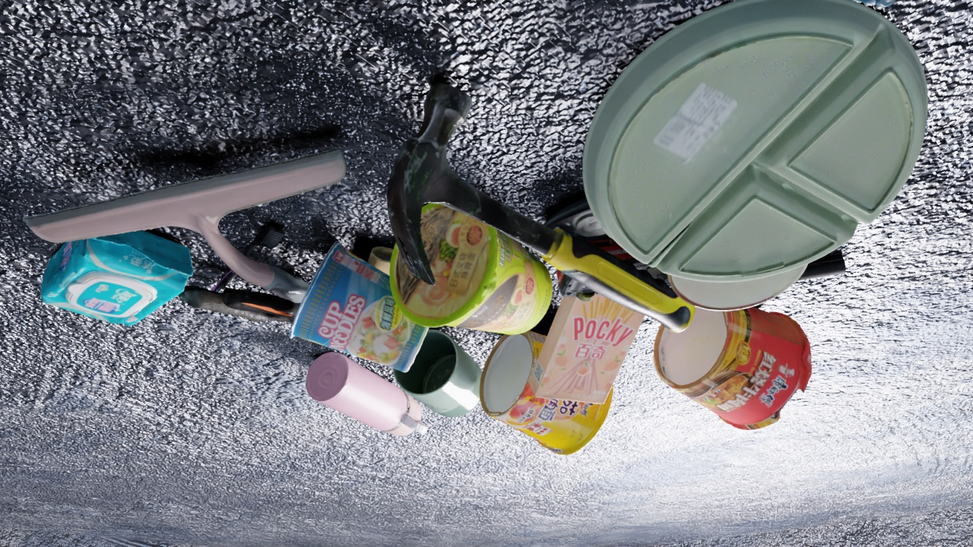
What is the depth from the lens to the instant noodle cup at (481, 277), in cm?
61.7
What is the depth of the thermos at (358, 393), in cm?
93.7
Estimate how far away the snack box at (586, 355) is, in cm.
72.4
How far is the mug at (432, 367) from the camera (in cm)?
85.6
